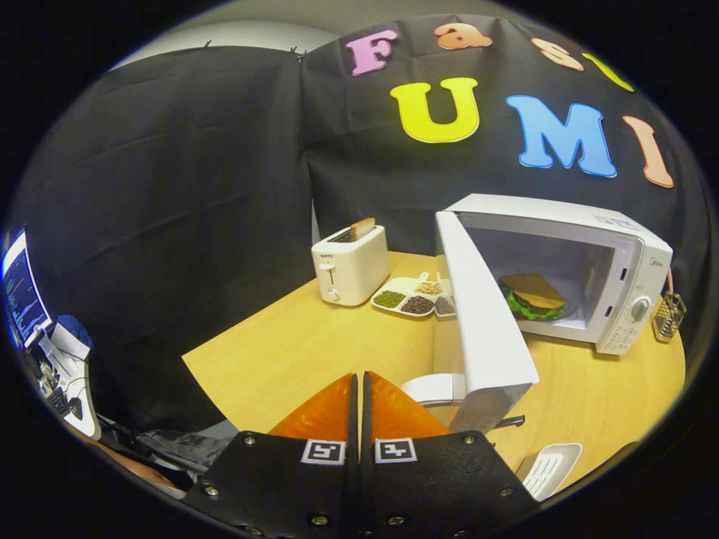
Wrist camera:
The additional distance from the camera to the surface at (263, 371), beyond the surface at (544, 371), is 0.121 meters.
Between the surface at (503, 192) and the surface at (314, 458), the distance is 0.843 meters.
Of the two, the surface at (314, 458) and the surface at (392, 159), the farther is the surface at (392, 159).
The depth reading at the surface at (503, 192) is 0.652 meters.
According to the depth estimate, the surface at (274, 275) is 1.025 meters from the camera.
